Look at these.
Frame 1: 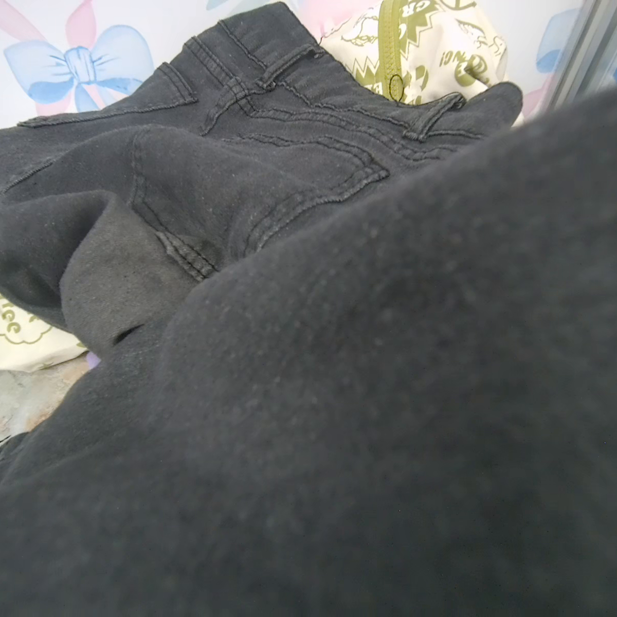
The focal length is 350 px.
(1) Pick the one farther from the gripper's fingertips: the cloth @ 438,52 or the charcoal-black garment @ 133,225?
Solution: the cloth
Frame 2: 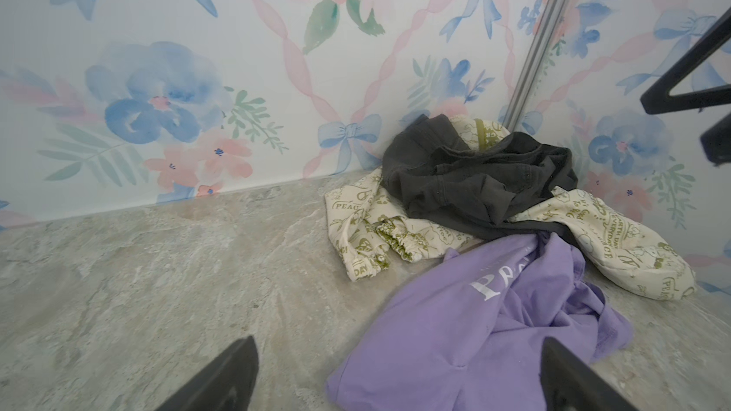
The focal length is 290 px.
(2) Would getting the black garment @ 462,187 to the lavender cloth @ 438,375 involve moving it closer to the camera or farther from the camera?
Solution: closer
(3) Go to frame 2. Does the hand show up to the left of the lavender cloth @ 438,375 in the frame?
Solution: yes
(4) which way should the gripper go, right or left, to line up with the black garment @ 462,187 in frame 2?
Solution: right
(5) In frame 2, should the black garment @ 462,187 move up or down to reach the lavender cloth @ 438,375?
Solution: down
